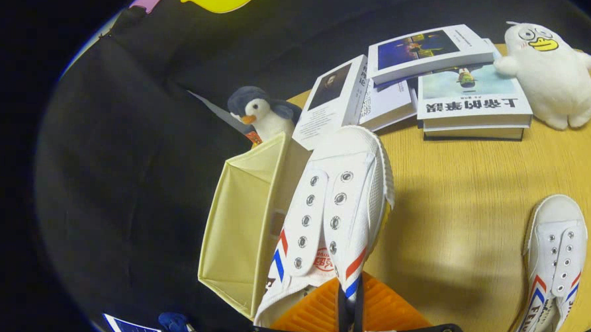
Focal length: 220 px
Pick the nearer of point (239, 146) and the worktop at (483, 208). the worktop at (483, 208)
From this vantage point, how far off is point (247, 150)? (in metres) Estimated at 1.249 m.
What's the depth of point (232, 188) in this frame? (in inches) 17.2 in from the camera.
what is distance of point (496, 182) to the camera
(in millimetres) 200 mm or so.
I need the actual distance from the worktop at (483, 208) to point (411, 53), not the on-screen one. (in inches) It comes to 13.1 in.
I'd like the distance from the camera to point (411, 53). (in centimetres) That's 31.1 cm.
